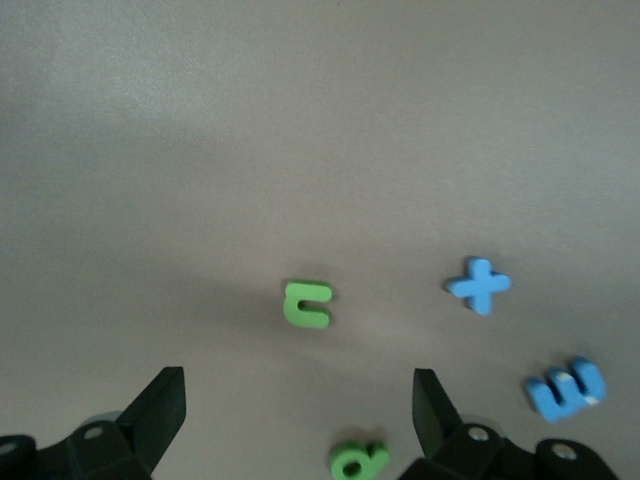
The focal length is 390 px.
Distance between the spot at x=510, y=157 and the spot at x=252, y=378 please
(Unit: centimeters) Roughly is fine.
about 18 centimeters
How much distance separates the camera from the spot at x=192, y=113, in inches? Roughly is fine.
about 7 inches
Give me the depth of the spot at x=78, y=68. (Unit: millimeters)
about 187 millimeters
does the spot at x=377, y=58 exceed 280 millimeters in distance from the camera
no
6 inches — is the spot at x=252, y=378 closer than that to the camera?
no
